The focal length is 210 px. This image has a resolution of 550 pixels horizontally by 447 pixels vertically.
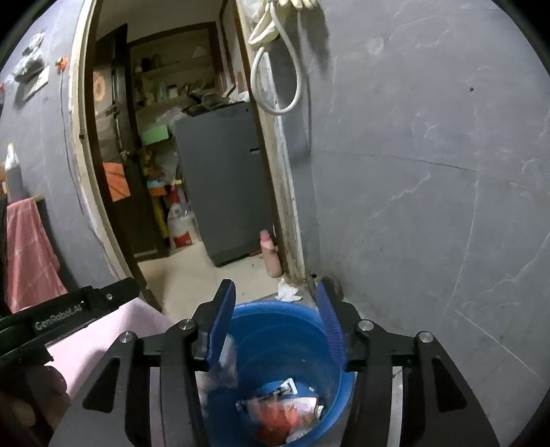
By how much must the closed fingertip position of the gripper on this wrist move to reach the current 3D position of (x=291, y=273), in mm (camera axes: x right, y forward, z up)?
(82, 811, -165)

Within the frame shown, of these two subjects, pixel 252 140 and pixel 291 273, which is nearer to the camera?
pixel 291 273

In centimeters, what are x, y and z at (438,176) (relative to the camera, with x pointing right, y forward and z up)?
(31.5, 30.2, 9.9)

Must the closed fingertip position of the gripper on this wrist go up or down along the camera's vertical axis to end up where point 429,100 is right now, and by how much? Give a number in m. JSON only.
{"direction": "up", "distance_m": 0.273}

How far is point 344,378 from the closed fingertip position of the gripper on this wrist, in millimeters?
181

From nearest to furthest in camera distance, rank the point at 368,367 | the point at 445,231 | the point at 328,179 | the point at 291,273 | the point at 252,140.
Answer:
the point at 368,367
the point at 445,231
the point at 328,179
the point at 291,273
the point at 252,140

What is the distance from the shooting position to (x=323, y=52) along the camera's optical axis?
0.44 m

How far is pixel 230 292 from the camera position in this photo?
10.4 centimetres

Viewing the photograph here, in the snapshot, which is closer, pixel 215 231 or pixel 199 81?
pixel 215 231

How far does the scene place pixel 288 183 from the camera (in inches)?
30.43

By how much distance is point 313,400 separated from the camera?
1.122 ft

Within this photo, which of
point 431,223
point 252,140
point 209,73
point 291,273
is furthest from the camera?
point 209,73

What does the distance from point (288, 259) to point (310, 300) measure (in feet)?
0.68

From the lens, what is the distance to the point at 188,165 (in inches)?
37.50

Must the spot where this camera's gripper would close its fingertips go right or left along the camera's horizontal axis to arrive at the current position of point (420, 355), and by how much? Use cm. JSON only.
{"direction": "right", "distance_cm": 5.1}

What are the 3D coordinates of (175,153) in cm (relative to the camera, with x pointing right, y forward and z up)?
(-84.7, 161.2, 65.1)

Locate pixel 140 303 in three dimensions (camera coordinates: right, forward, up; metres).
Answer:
(-0.191, 0.247, -0.107)

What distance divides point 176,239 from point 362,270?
4.515 ft

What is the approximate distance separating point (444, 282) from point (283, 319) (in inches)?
14.01

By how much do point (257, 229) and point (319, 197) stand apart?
51.2 centimetres

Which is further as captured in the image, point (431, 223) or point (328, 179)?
point (328, 179)

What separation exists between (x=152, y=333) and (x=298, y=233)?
0.69 metres

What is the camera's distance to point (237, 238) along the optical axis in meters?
1.18

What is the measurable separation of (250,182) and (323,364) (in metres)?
0.95

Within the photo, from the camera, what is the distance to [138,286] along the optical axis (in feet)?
0.49

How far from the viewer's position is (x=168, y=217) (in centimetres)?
150.0

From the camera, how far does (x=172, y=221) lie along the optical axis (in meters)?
1.50
